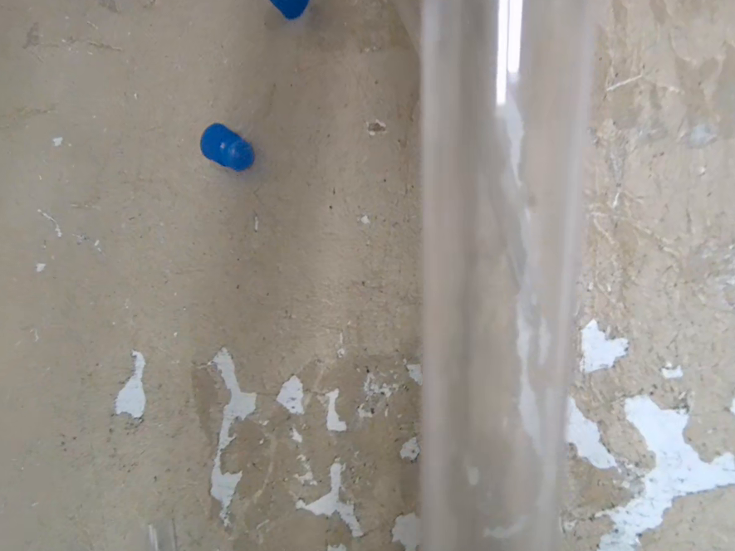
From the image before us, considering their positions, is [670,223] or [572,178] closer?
[670,223]

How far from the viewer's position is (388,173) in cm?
23.7

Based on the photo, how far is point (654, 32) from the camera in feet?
0.609

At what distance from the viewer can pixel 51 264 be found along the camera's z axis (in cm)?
35.5

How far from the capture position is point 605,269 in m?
0.178

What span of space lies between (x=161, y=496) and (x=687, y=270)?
24.0cm

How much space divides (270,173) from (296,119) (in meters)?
0.026

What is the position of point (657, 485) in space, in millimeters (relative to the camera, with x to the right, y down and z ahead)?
(89, 60, 155)

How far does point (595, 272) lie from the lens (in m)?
0.179

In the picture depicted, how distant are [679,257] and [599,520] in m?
0.083

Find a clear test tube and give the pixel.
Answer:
[502, 216]

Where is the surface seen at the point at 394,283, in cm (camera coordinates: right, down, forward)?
(1.2, 0.3, 22.4)

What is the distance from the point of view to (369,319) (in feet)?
0.744

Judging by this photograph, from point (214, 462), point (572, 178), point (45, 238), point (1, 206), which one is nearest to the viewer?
point (572, 178)

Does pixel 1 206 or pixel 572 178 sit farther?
pixel 1 206

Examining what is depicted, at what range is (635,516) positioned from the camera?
0.156 m

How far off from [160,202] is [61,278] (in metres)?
0.080

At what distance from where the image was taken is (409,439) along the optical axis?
0.206 m
